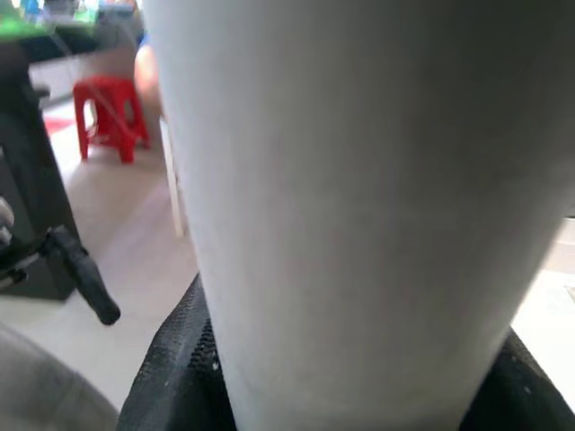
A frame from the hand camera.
- Say the depth of the leg near (358,197).
- 4.9 cm
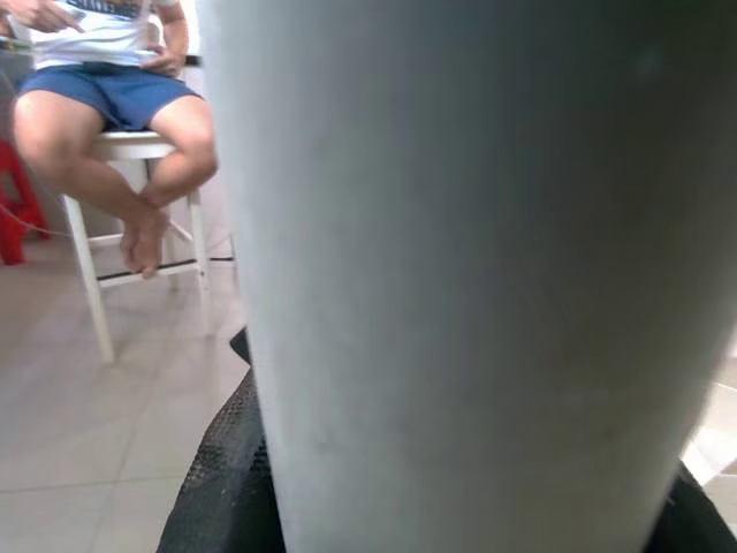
- Say the depth of the leg near (461,278).
- 4.8 cm
